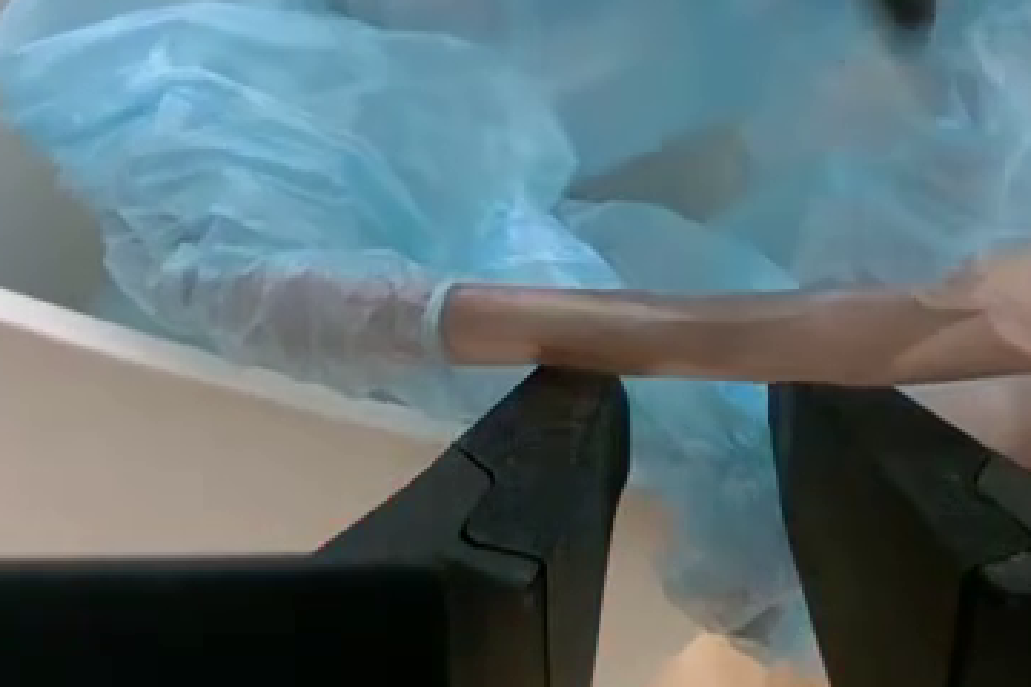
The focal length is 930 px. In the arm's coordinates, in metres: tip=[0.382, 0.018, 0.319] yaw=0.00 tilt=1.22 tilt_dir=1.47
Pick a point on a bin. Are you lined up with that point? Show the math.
Bin: at (78, 439)
Where the gripper would land if lowered straight down: (687, 426)
Offset right in the picture: about -0.088 m
Offset up in the picture: about 0.023 m
Picture right, in the arm's axes = (cos(yaw), sin(yaw)) = (cos(0.00), sin(0.00)) = (1.000, 0.000)
Picture up, in the arm's axes = (-sin(yaw), cos(yaw)) = (0.000, 1.000)
Move = offset right * picture right + offset up * picture up = -0.088 * (1.000, 0.000) + 0.023 * (0.000, 1.000) = (-0.088, 0.023) m
Target = tip + move = (0.382, 0.018) + (-0.088, 0.023) = (0.294, 0.041) m
Distance to move = sqrt((-0.088)^2 + 0.023^2) = 0.091 m
Lined up (within 0.02 m)? 0.091 >= 0.02, so no
